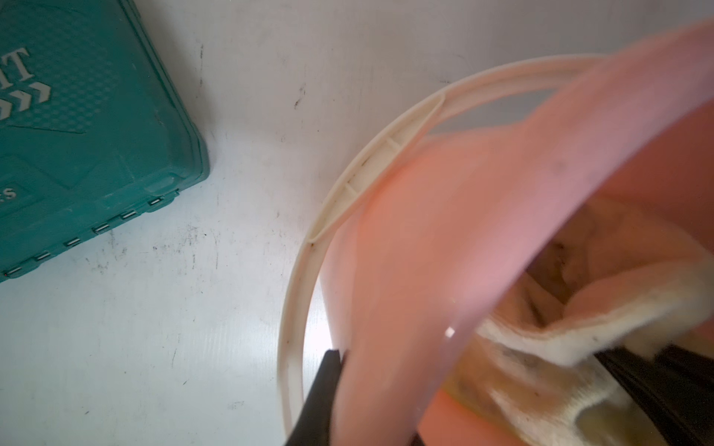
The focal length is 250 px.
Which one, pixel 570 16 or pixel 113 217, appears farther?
pixel 570 16

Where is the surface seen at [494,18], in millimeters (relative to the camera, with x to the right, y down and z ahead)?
(156, -214, 279)

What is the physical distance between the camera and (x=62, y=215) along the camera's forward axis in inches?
7.20

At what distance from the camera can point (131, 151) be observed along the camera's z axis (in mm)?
184

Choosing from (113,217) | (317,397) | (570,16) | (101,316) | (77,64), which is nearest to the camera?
(317,397)

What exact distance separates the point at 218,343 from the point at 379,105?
0.290 meters

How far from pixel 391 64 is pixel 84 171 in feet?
0.918

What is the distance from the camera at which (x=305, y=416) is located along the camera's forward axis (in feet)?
0.213

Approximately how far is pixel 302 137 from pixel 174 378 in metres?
0.267

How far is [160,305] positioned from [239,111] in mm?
197

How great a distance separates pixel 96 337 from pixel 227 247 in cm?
14.7

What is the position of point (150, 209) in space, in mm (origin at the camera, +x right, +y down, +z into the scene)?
(-187, -10, 226)

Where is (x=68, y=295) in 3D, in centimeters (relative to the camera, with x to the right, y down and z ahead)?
(-27.2, 6.6, 23.5)

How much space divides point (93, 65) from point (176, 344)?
235 millimetres

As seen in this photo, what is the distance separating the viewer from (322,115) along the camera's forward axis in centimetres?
25.9

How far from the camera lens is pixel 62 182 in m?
0.180

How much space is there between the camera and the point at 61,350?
0.780 feet

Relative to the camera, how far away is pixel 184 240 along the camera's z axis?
9.74 inches

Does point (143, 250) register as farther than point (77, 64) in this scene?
Yes

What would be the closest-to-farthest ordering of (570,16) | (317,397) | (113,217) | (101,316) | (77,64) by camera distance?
(317,397) → (77,64) → (113,217) → (101,316) → (570,16)

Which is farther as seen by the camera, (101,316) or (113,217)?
(101,316)

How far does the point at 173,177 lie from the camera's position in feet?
0.639

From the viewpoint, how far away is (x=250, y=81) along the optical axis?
0.247 metres
